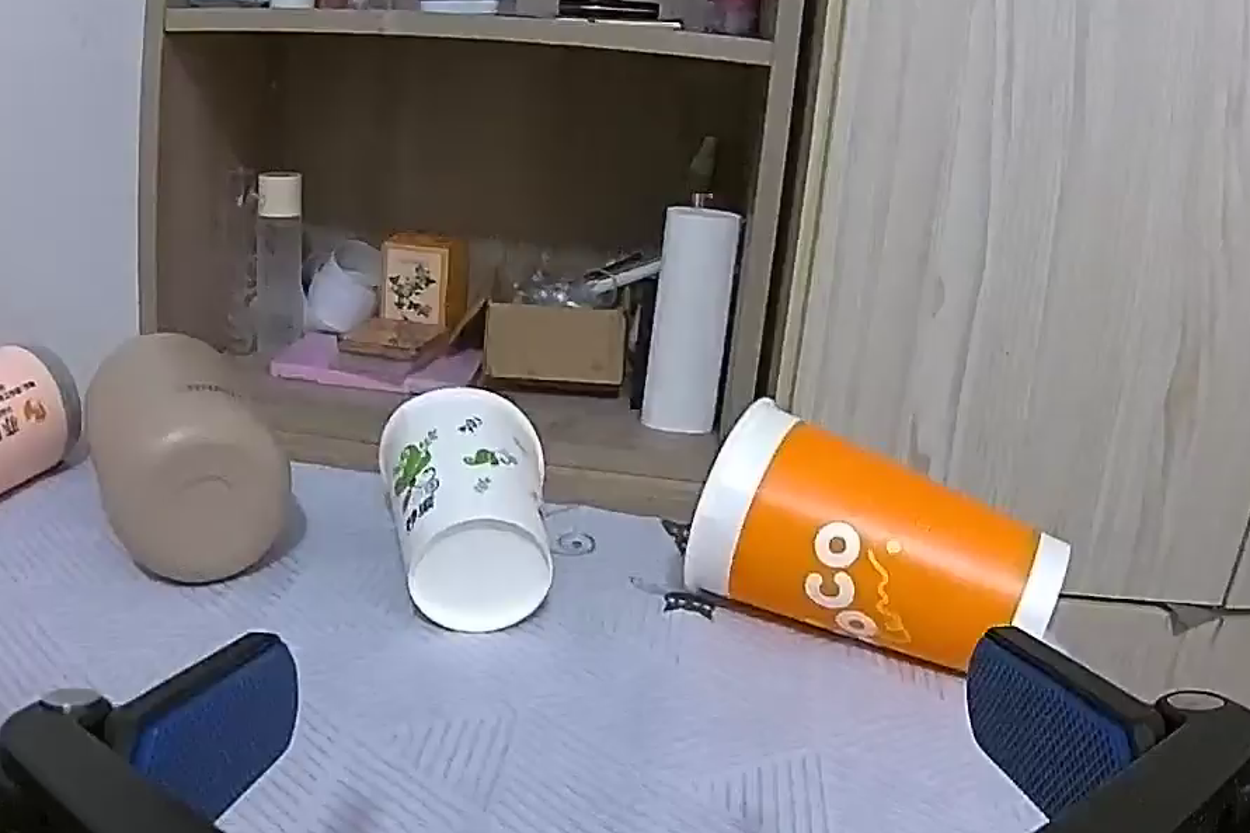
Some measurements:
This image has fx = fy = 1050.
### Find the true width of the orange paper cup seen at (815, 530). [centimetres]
roughly 6.6 cm

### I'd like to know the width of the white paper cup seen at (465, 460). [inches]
Maybe 2.2 in.

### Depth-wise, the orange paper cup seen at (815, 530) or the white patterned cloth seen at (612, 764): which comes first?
It's the white patterned cloth.

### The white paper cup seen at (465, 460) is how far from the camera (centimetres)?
38.6 cm or so.

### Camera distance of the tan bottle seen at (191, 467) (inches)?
The tan bottle seen at (191, 467) sits about 14.1 in away.

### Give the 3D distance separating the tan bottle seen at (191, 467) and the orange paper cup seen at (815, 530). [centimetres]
Just about 22.9 cm.

